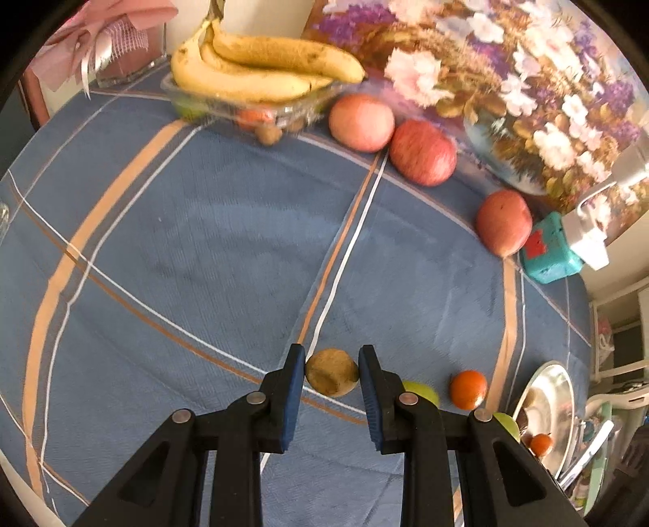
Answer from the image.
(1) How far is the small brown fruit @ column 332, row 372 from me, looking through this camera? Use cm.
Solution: 10.9 cm
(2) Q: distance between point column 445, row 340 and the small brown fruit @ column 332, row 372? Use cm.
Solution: 13.7 cm
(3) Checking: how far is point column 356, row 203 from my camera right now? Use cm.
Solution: 21.7 cm
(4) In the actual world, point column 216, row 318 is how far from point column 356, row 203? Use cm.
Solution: 15.2 cm
